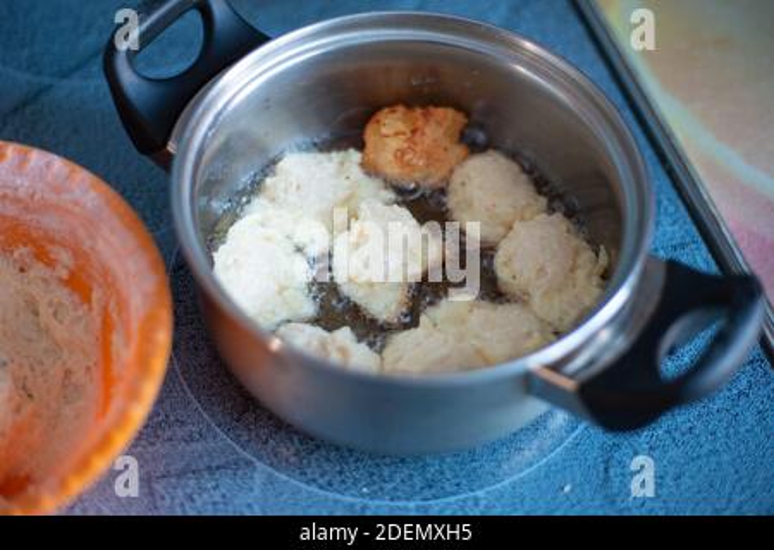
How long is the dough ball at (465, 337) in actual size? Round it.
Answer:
7 cm
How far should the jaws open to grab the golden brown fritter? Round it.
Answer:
5 cm
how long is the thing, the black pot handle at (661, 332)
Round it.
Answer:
8 cm
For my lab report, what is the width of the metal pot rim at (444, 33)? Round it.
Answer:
21 cm
